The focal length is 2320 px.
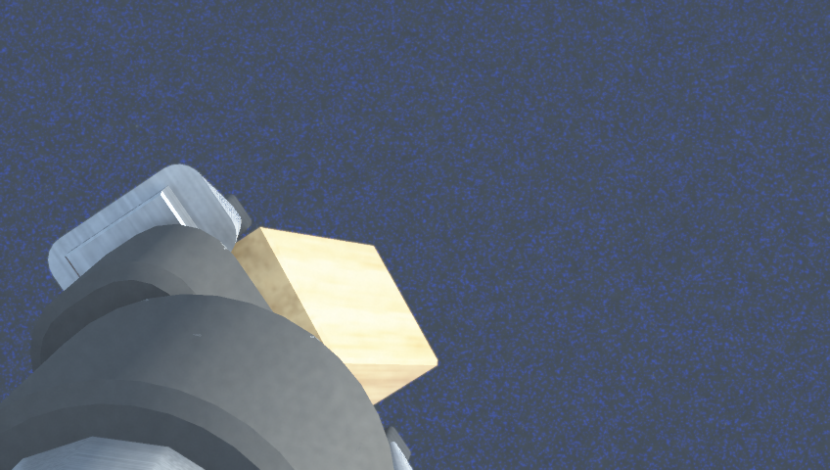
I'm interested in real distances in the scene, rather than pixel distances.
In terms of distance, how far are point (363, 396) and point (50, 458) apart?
7.0 cm

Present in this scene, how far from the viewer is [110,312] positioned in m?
0.41

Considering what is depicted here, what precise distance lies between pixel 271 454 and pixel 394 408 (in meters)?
1.58

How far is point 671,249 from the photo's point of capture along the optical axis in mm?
2028

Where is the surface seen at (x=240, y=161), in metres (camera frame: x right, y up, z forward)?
(-0.157, 0.066, 2.090)

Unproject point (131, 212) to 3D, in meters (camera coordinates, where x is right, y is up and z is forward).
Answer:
(-0.054, 0.004, 0.442)

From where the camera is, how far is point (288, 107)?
213.0 cm

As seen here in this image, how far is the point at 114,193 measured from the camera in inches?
81.34

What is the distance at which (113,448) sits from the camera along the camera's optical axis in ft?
1.14

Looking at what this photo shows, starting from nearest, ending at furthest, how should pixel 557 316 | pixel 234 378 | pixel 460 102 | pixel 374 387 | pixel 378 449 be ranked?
pixel 234 378
pixel 378 449
pixel 374 387
pixel 557 316
pixel 460 102

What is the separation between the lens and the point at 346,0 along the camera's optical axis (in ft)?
7.26

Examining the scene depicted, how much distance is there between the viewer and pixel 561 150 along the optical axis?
2.10 metres

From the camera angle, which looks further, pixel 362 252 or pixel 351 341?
pixel 362 252

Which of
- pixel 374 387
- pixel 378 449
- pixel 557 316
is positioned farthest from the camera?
pixel 557 316

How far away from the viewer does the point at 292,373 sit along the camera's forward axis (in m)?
0.38

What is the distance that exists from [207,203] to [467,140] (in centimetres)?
166.4

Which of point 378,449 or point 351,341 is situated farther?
point 351,341

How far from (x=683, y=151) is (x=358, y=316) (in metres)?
1.62

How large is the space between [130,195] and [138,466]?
0.11m

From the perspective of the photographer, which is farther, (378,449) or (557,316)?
(557,316)

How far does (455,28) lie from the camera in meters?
2.19

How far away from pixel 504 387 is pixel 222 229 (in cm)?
150.1

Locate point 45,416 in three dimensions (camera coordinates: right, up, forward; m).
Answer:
(-0.056, -0.028, 0.353)
